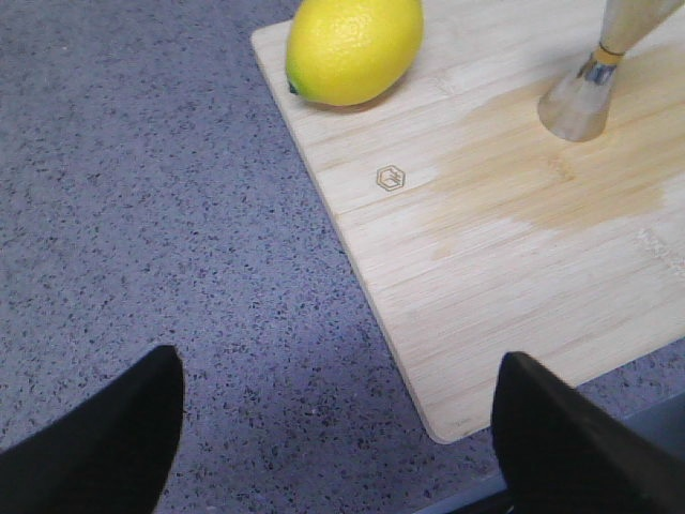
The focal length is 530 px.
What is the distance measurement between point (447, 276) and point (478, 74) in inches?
5.59

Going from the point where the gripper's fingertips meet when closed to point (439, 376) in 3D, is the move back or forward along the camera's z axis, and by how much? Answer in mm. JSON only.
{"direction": "forward", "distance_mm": 140}

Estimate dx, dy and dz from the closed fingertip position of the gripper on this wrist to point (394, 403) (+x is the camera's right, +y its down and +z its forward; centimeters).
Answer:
(2.6, 5.2, 15.1)

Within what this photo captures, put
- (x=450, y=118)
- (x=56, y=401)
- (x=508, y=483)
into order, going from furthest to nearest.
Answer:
(x=450, y=118) → (x=56, y=401) → (x=508, y=483)

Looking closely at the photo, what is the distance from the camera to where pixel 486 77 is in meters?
0.337

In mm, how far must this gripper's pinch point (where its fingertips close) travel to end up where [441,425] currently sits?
147

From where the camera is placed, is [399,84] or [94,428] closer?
[94,428]

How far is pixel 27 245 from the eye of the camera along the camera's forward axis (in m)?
0.302

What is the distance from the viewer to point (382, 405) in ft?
0.876

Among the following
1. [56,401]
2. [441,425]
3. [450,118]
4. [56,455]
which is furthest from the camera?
[450,118]

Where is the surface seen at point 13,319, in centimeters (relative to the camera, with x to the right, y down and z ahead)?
(-17.5, 4.5, 28.4)

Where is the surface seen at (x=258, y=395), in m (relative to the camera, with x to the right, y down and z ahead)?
(-0.043, 0.081, 0.268)

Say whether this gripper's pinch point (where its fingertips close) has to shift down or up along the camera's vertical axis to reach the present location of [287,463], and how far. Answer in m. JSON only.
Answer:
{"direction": "down", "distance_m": 0.076}

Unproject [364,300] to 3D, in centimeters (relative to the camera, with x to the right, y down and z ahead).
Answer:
(1.2, 3.6, 29.1)

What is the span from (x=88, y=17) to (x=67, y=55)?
36mm

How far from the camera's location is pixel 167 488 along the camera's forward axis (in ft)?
0.818

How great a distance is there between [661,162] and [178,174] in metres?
0.287

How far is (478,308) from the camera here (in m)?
0.271

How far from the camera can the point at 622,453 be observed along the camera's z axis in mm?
76

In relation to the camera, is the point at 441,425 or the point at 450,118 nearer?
the point at 441,425

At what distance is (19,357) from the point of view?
27.5cm

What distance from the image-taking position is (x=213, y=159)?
0.329m

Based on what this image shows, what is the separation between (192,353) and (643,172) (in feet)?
0.893

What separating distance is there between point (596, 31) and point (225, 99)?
251 mm

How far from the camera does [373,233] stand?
11.35 inches

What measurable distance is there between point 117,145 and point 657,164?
1.068ft

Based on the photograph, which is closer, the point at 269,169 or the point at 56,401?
the point at 56,401
